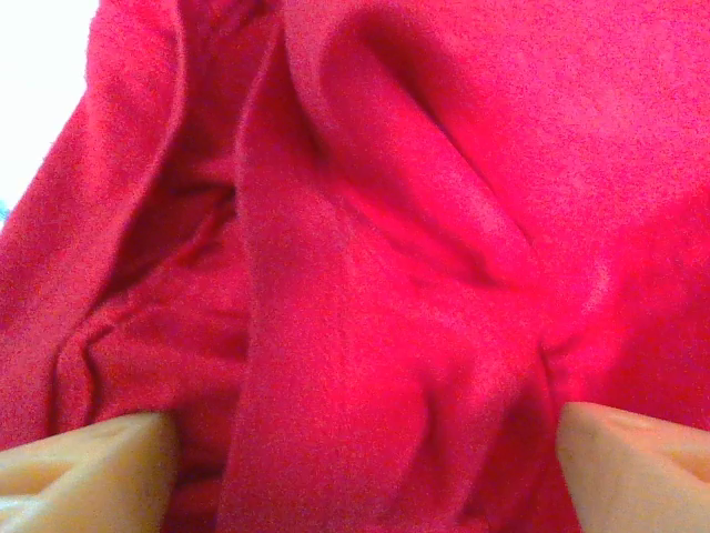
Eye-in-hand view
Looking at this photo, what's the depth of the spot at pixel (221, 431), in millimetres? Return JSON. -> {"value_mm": 92}
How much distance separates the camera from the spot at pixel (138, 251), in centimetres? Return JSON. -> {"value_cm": 10.6}
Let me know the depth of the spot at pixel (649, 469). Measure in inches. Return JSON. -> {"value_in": 2.6}
